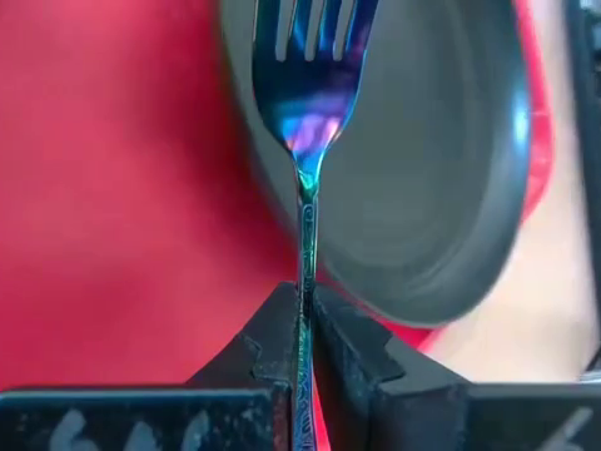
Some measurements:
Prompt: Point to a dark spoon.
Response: I don't see a dark spoon.

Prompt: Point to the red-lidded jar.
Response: The camera can't see the red-lidded jar from here.

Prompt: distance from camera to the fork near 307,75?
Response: 9.3 centimeters

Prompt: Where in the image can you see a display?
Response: I don't see the display anywhere in the frame.

